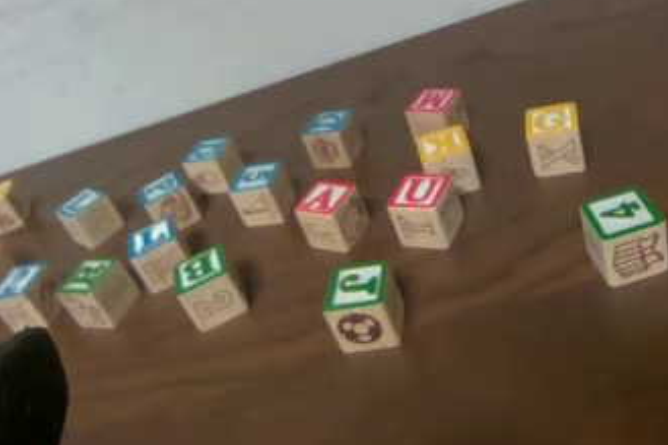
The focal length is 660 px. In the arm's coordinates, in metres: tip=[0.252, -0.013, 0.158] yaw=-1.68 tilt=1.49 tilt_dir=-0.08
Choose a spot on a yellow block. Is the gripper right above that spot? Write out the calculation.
Yellow block: pixel (439, 145)
Spot straight below the gripper: below the picture
Offset right in the picture ≈ -0.006 m
Offset up in the picture ≈ 0.282 m
Picture right, in the arm's axes = (cos(yaw), sin(yaw)) = (cos(-1.68), sin(-1.68)) = (-0.109, -0.994)
Picture up, in the arm's axes = (-sin(yaw), cos(yaw)) = (0.994, -0.109)
Move = offset right × picture right + offset up × picture up = -0.006 × (-0.109, -0.994) + 0.282 × (0.994, -0.109) = (0.281, -0.025) m
Target = tip + move = (0.252, -0.013) + (0.281, -0.025) = (0.533, -0.038) m
Distance to move = √(0.281² + (-0.025)²) = 0.282 m
Lined up (within 0.02 m)? 0.282 ≥ 0.02, so no
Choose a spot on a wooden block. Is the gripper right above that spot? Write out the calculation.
Wooden block: pixel (362, 299)
Spot straight below the gripper: below the picture
Offset right in the picture ≈ -0.052 m
Offset up in the picture ≈ 0.168 m
Picture right, in the arm's axes = (cos(yaw), sin(yaw)) = (cos(-1.68), sin(-1.68)) = (-0.109, -0.994)
Picture up, in the arm's axes = (-sin(yaw), cos(yaw)) = (0.994, -0.109)
Move = offset right × picture right + offset up × picture up = -0.052 × (-0.109, -0.994) + 0.168 × (0.994, -0.109) = (0.173, 0.033) m
Target = tip + move = (0.252, -0.013) + (0.173, 0.033) = (0.425, 0.020) m
Distance to move = √(0.173² + 0.033²) = 0.176 m
Lined up (within 0.02 m)? 0.176 ≥ 0.02, so no
